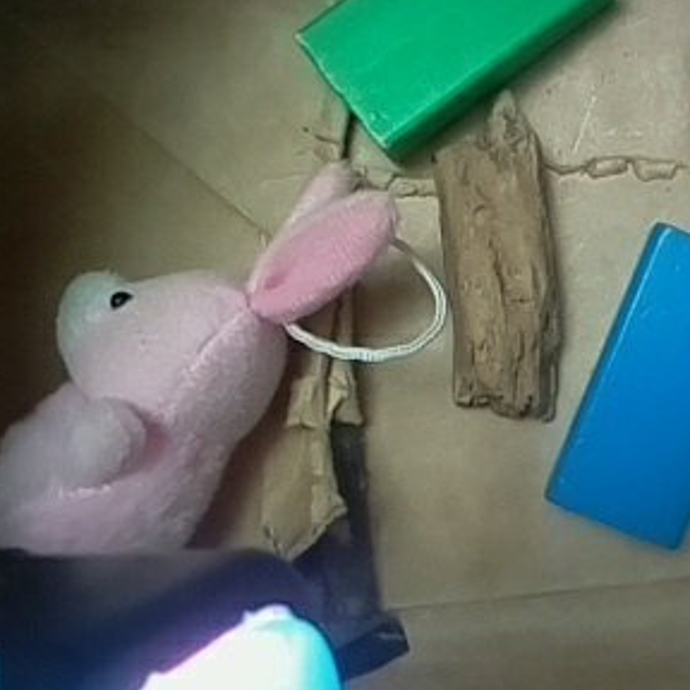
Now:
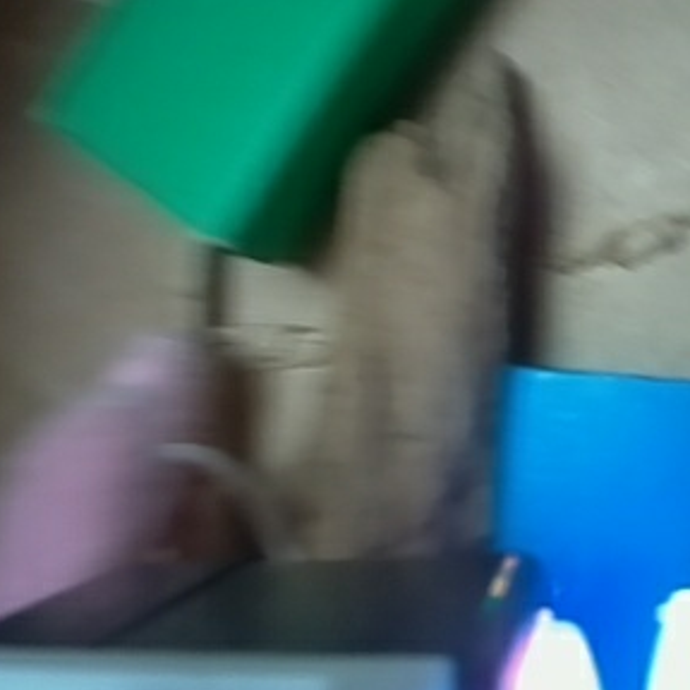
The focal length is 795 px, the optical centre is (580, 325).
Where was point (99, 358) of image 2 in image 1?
[258, 168]
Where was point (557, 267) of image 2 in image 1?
[557, 170]
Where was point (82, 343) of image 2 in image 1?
[245, 156]
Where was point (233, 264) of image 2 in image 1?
[363, 129]
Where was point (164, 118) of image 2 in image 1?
[365, 42]
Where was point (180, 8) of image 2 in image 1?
out of view
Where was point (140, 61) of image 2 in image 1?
[353, 3]
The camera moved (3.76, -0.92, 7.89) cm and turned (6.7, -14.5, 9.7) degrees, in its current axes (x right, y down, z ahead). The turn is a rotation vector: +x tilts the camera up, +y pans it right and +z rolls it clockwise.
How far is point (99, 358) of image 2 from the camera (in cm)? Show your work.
In image 1: (258, 168)
Lens distortion: too large to triangulate
Depth: about 10.5 cm
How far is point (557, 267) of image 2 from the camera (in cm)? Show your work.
In image 1: (557, 170)
Lens distortion: small
Corrected for the turn = (557, 170) rotated by (-6.7, 14.5, -9.7) degrees = (741, 251)
Disparity in x = 741 - 557 = 184 px
Pixels from centre = 741 - 580 = 161 px
Depth = (focal length * move right - pixels from centre * move ahead) / disparity = (795 * 3.76 - 161 * 7.89) / 184 = (2989.2 - 1270.29) / 184 = 1718.91 / 184 = 9.3 cm
